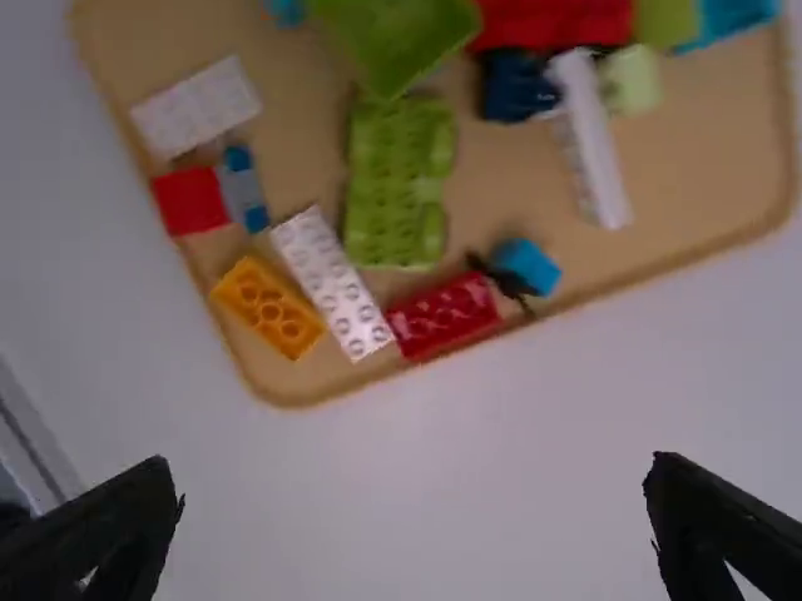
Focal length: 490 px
Q: left or right for the orange-yellow brick
A: left
Q: The orange-yellow brick: still ahead of the fingertips after they advance 290 millimeters in the direction they face? Return a boolean.
A: False
